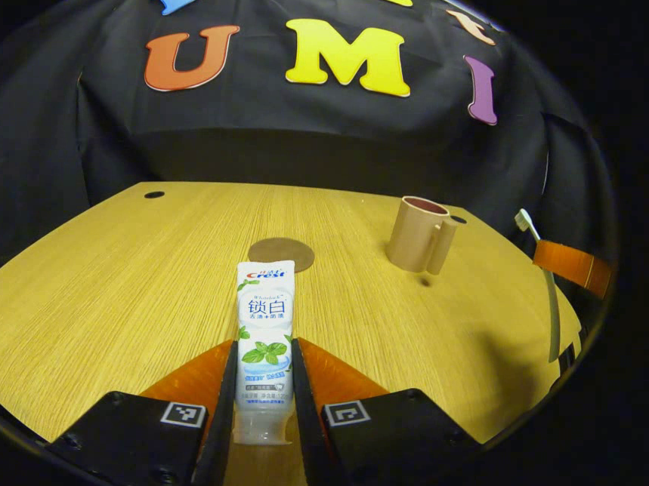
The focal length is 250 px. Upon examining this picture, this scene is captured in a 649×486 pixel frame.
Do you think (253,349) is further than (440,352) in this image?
No

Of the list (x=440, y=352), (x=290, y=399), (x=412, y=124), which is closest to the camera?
(x=290, y=399)

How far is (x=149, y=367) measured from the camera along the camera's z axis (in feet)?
0.42

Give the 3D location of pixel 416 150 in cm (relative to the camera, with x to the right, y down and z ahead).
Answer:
(28.2, -29.4, 62.1)

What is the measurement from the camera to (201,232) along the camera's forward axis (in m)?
0.34

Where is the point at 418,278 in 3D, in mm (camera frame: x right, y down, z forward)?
(135, 55, 323)

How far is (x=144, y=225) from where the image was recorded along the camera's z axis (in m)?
0.32

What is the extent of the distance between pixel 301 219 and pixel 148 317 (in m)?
0.32

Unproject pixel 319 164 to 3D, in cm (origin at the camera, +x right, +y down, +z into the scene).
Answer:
(-0.4, -23.7, 61.5)

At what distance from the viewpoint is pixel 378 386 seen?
93mm

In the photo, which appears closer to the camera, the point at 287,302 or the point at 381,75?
the point at 287,302

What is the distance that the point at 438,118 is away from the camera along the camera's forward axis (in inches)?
21.97

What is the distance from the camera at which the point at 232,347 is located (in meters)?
0.12

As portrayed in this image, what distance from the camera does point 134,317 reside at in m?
0.17

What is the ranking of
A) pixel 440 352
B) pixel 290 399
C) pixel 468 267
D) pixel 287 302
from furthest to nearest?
pixel 468 267 → pixel 440 352 → pixel 287 302 → pixel 290 399

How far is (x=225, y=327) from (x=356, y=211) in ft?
1.33

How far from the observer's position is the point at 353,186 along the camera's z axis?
0.67 m

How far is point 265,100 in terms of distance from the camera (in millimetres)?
500

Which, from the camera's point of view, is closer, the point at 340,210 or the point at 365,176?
the point at 340,210

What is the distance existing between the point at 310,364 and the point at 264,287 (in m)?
0.06

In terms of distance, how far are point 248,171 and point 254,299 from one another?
55.6cm

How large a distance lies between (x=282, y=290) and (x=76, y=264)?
1.005ft

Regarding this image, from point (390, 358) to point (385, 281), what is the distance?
0.420ft
